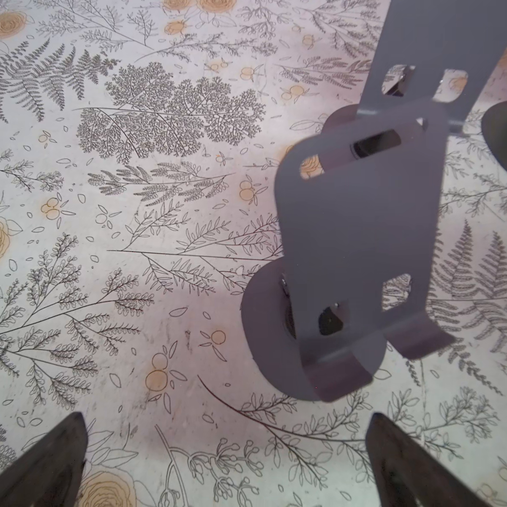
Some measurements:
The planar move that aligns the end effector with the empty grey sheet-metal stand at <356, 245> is 4.4 centimeters right and 5.0 centimeters up.
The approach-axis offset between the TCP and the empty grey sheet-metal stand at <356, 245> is 2.7 centimeters.
